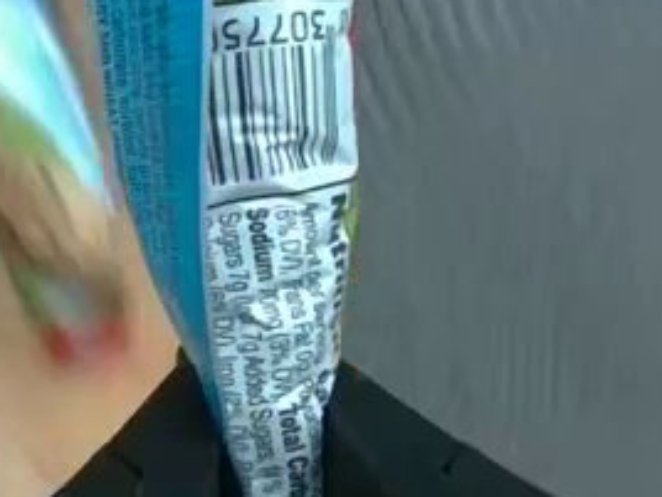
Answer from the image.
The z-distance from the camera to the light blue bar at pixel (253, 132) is 0.075 m.
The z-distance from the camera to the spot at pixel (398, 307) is 0.179 m.
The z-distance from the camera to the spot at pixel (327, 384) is 0.082 m.
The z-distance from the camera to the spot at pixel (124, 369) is 0.179 m.
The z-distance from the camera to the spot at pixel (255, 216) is 0.076 m.
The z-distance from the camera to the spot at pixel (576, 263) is 0.180 m.
